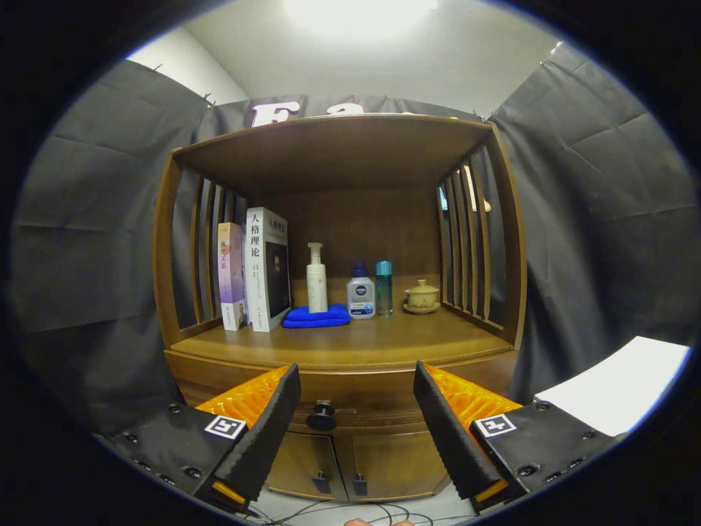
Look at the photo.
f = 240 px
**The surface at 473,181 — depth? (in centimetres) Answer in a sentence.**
It's 38.3 cm away.

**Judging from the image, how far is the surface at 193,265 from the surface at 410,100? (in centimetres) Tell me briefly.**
~174.7 cm

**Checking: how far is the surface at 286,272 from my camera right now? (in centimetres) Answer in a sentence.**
I'd estimate 56.9 cm.

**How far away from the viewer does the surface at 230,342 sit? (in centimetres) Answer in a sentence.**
The camera is 34.6 cm from the surface at 230,342.

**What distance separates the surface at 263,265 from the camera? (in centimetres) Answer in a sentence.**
It's about 42.2 cm away.

